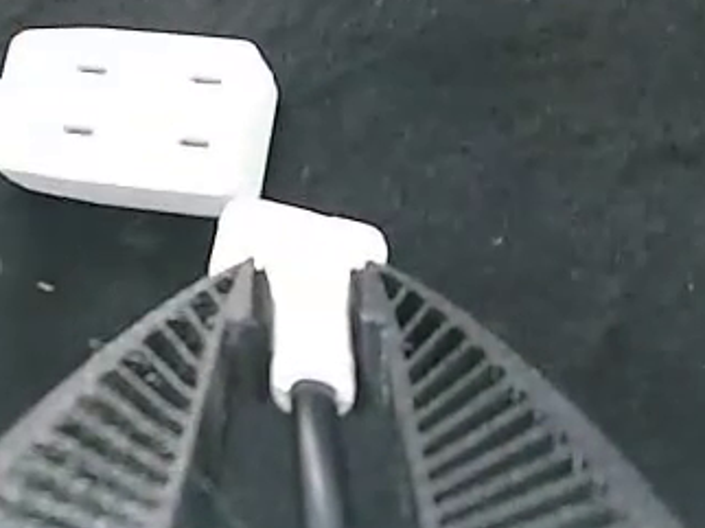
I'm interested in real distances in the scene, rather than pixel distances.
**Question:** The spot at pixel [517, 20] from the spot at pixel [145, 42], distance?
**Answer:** 2.8 in.

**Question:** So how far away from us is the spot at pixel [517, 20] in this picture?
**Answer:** 7.6 in.

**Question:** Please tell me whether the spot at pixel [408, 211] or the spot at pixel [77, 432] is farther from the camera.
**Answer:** The spot at pixel [408, 211].

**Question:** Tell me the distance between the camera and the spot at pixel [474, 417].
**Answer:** 4.0 in.

